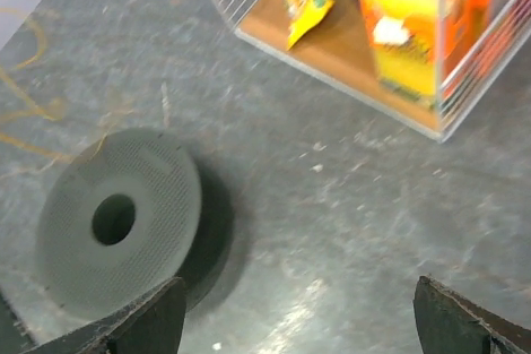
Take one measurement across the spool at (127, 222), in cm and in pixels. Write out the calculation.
Real size ≈ 20.4 cm
Endpoints: (38, 234), (230, 209)
Apparent size = sqrt((230 - 38)^2 + (234 - 209)^2) = 194 px
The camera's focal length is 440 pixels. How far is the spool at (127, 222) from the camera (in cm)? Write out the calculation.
Depth = focal length * real size / apparent size = 440 * 20.4 / 194 = 46.3 cm
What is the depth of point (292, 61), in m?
0.50
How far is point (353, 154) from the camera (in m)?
0.44
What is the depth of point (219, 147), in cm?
50.1
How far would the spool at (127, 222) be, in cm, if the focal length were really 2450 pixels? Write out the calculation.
Depth = focal length * real size / apparent size = 2450 * 20.4 / 194 = 257.6 cm
